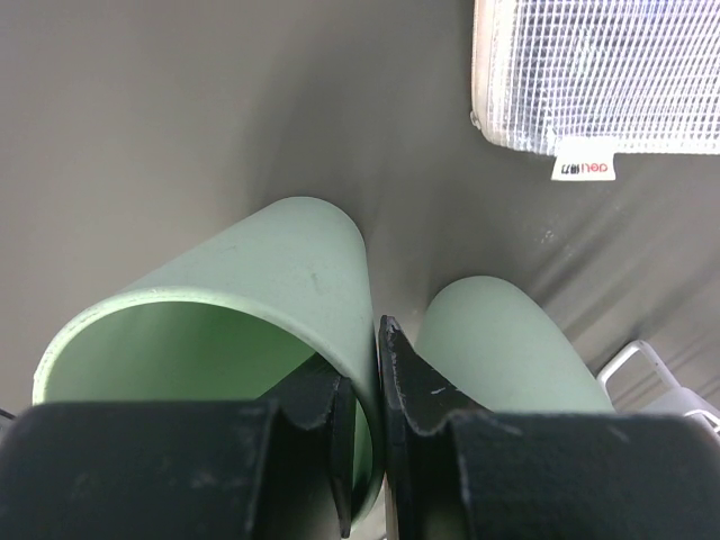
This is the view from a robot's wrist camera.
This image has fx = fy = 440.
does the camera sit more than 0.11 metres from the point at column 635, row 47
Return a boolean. True
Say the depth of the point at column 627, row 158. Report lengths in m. 0.185 metres.
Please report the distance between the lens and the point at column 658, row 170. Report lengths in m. 0.186 metres.
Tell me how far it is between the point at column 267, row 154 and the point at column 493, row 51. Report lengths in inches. 4.1 inches.
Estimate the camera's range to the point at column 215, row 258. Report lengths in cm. 10.8 centimetres.
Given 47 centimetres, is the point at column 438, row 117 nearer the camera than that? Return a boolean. True
